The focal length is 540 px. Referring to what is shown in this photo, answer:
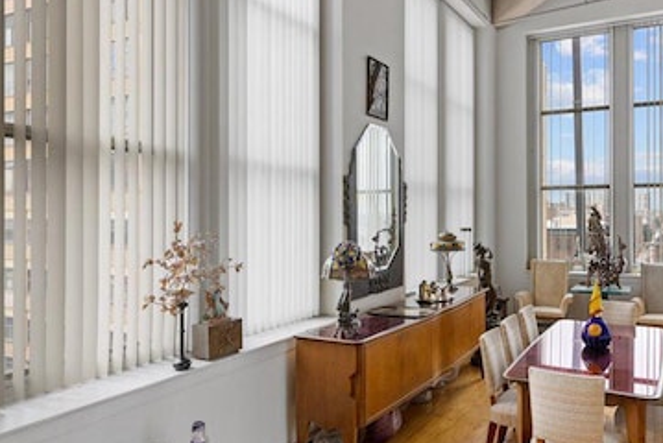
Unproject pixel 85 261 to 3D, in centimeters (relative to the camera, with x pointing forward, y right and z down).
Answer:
(292, -119, 20)

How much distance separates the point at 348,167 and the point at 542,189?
4.99 meters

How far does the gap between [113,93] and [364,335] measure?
7.27ft

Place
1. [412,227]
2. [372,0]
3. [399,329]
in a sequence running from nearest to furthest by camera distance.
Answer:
1. [399,329]
2. [372,0]
3. [412,227]

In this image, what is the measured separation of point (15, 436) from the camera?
7.66 ft

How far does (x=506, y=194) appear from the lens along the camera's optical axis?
8771 millimetres

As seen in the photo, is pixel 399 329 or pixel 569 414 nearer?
pixel 569 414

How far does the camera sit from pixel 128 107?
317 centimetres

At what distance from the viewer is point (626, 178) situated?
7.71 metres

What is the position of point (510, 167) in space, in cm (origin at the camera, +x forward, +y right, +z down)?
(873, 301, -91)

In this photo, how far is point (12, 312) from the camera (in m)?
2.65

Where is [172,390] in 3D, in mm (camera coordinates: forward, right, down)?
(3021, -810, 892)

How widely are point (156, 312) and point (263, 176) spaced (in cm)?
127

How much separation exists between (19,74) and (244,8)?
1.70 metres

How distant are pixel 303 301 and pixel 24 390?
2189mm

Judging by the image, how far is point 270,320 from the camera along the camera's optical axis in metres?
4.16

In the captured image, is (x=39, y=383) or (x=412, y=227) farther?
(x=412, y=227)

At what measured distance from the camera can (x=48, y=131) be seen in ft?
9.12

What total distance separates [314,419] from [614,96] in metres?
6.86

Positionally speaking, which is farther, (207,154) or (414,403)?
(414,403)

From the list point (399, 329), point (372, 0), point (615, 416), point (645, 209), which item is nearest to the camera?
point (615, 416)

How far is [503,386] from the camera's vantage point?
369 centimetres

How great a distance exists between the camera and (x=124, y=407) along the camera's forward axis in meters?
2.76
